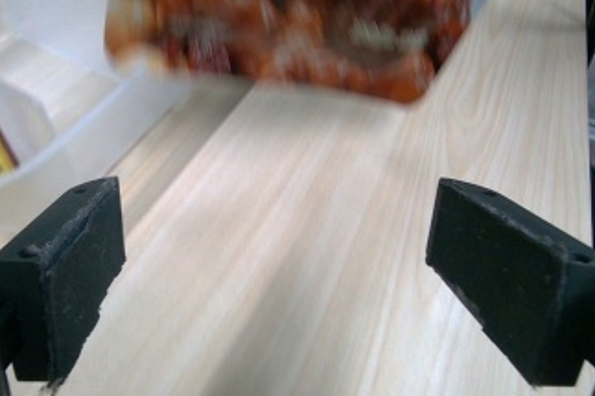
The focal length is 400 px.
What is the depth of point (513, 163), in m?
0.225
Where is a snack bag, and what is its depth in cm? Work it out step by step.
Position in the image: (349, 23)
Endpoints: (105, 28), (465, 28)
Apparent size = 465 - 105 = 360 px
Actual size: about 13.4 cm
Depth = focal length * actual size / apparent size = 400 * 13.4 / 360 = 14.9 cm
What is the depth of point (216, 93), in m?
0.246
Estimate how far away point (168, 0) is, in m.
0.137
